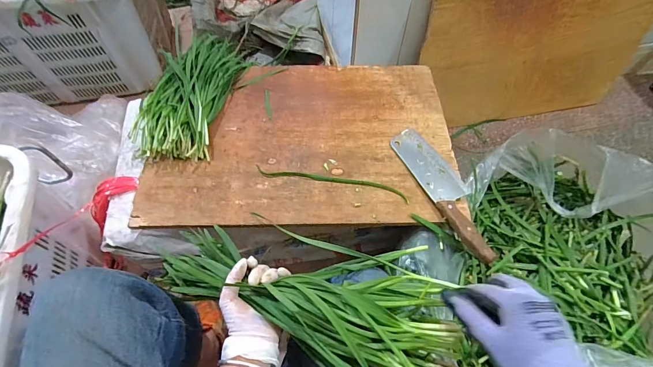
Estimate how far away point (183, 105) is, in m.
0.681
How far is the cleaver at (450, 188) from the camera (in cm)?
60.5
